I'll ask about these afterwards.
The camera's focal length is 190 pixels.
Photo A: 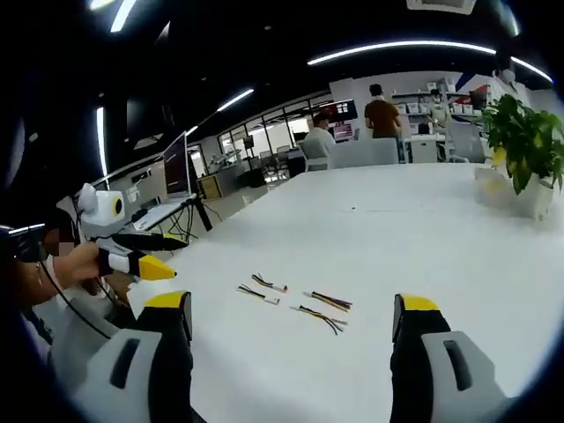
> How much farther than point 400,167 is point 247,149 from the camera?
~3.93 metres
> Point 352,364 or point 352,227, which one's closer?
point 352,364
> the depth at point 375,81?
~3.57 metres
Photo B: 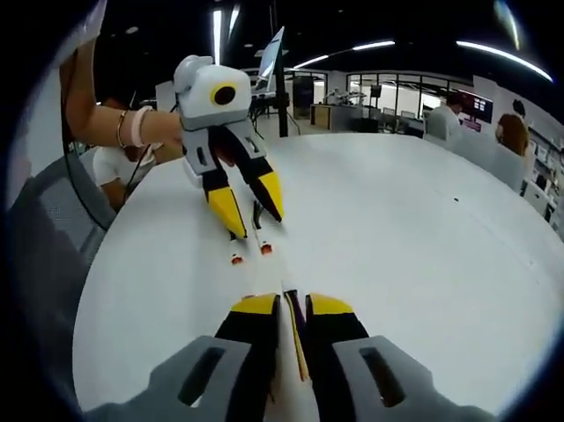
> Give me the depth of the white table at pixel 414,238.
~0.17 metres
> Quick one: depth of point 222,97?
~0.15 metres
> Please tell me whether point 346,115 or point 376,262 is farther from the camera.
point 346,115
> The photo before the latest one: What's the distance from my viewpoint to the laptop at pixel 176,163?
~0.65 metres
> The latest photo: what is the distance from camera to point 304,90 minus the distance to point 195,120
~4.81 metres
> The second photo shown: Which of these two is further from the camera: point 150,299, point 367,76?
point 367,76
